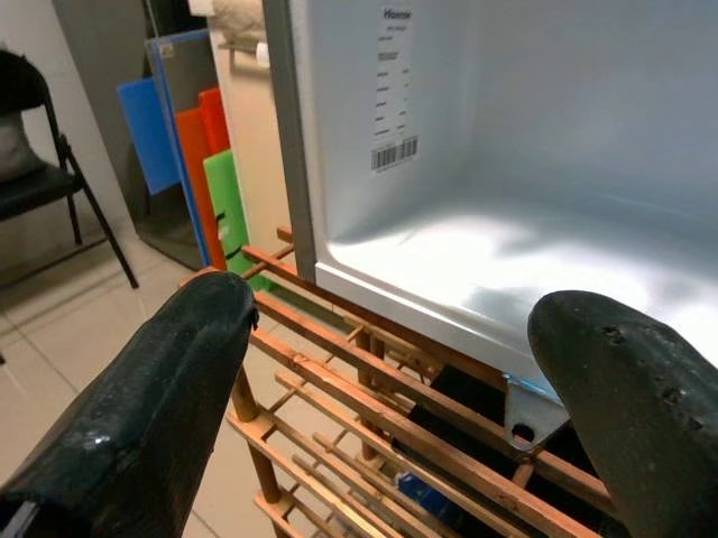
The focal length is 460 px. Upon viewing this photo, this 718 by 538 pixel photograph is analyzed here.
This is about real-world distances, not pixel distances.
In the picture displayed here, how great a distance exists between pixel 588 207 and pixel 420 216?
0.444 feet

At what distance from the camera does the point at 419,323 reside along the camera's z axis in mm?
301

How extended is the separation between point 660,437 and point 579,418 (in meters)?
0.023

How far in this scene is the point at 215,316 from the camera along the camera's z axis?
0.264 feet

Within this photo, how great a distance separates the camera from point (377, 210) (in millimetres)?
359

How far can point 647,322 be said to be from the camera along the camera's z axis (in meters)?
0.075

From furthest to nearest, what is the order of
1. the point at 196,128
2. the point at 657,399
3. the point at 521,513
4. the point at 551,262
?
the point at 196,128, the point at 551,262, the point at 521,513, the point at 657,399

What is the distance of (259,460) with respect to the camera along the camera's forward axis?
0.560m

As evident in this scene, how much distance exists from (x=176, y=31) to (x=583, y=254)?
1035mm

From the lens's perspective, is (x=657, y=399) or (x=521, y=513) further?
(x=521, y=513)

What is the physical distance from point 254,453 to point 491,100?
47.8cm

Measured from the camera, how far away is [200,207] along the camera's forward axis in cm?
109.7

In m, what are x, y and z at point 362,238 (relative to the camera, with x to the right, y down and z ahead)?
(0.004, -0.017, 0.348)

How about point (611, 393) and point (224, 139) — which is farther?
point (224, 139)

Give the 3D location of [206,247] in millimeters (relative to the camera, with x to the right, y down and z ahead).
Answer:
(-383, -34, 1153)

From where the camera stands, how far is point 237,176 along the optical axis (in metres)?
1.103

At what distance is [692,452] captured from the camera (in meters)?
0.059

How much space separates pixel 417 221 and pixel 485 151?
0.117 meters

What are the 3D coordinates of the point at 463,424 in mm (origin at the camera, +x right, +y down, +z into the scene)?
(64, 99, 271)

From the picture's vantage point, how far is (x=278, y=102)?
11.19 inches

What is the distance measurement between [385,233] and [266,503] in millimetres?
466

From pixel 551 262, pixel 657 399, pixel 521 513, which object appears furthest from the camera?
pixel 551 262
